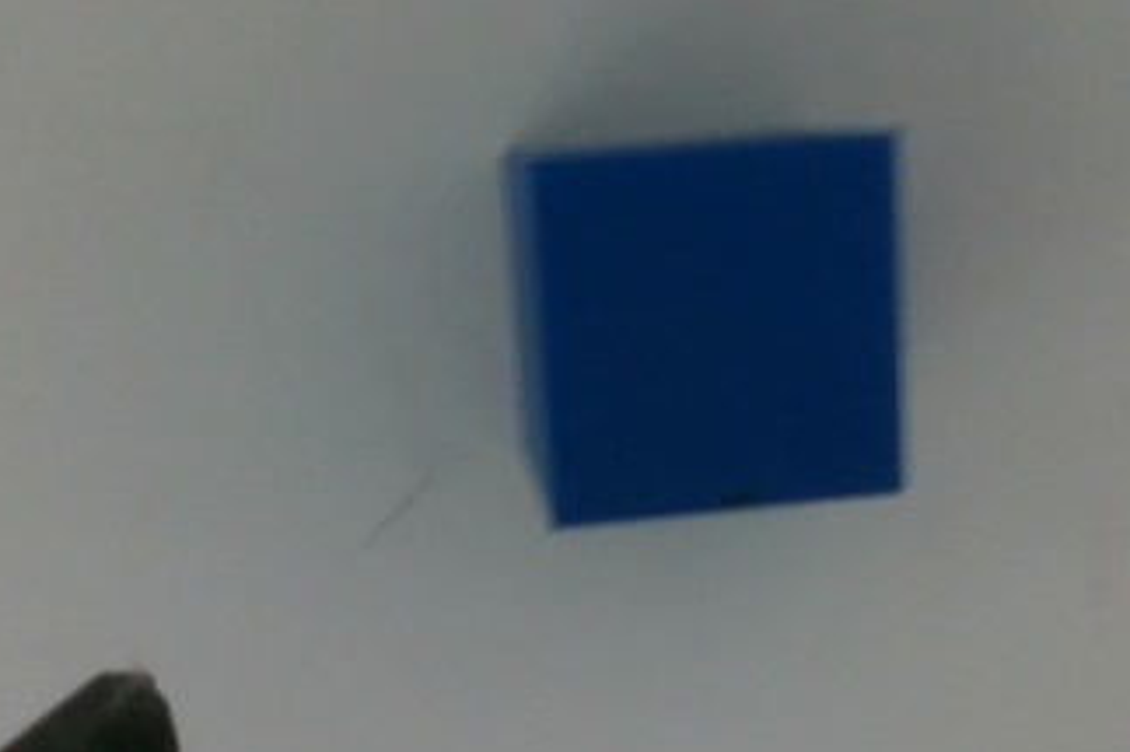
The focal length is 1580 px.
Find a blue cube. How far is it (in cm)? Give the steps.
Pixel: (708, 246)
Opposite edges: (524, 340), (898, 316)
Size in the image = √((898 - 524)² + (340 - 316)²) = 375 px
True size ≈ 5.3 cm
Depth = focal length × true size / size in the image = 1580 × 5.3 / 375 = 22.3 cm
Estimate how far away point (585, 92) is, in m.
0.26
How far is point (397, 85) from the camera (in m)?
0.26
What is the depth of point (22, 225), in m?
0.26
